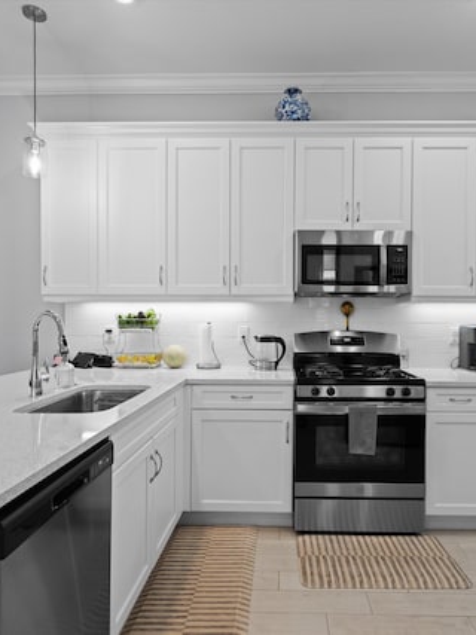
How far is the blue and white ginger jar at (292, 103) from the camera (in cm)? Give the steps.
Edge pixels: (275, 110), (311, 110)
Physical size ≈ 23.9 cm
Size in the image = 311 - 275 = 36 px
Focal length ≈ 540 px
Distance from the camera = focal length · physical size / size in the image = 540 · 23.9 / 36 = 358.5 cm
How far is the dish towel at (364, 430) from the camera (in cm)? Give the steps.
Edge pixels: (362, 405), (362, 455)
Physical size ≈ 29.2 cm
Size in the image = 455 - 405 = 50 px
Distance from the camera = focal length · physical size / size in the image = 540 · 29.2 / 50 = 315.4 cm
